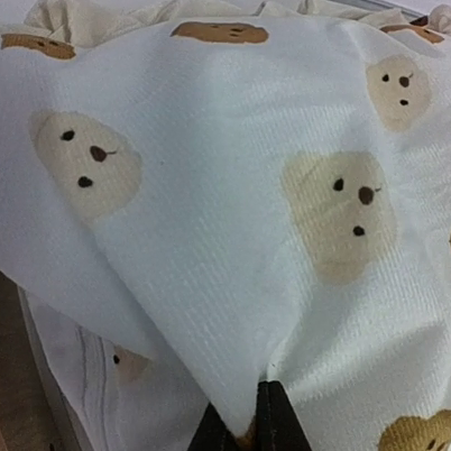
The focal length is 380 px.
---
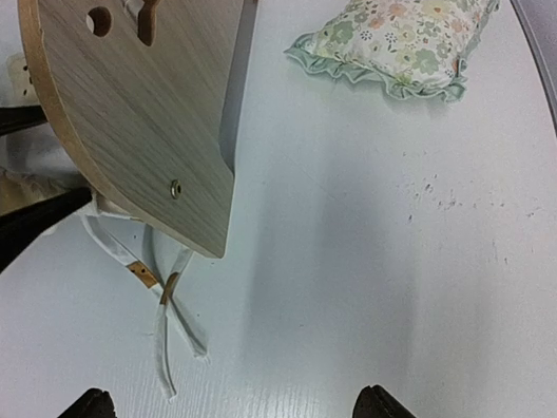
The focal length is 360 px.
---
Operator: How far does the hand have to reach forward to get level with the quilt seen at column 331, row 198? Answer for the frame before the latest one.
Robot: Roughly 5.0cm.
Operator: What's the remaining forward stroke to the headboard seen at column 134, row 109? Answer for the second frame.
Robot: It's 12.1cm.
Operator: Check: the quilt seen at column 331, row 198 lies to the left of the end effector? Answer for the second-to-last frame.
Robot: no
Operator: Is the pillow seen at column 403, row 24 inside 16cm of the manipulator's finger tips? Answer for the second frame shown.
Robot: no
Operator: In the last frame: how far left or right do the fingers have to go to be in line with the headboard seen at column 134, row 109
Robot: Around 5.0cm to the left.
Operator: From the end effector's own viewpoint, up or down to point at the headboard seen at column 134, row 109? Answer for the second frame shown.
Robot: Up from the camera's view.
